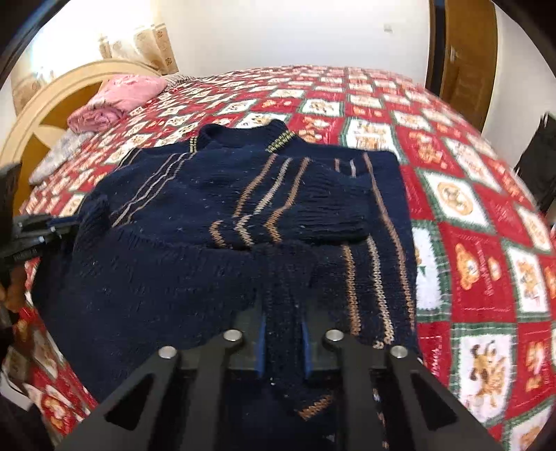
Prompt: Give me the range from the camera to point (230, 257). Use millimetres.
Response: About 144 millimetres.

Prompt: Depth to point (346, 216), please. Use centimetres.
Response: Its depth is about 15.5 centimetres.

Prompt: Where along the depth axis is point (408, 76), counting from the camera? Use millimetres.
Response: I'd say 1346 millimetres.

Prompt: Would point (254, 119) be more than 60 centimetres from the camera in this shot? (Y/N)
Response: N

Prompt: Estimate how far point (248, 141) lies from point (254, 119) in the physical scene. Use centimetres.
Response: The distance is about 12.7 centimetres.

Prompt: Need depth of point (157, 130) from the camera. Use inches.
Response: Close to 17.5 inches.

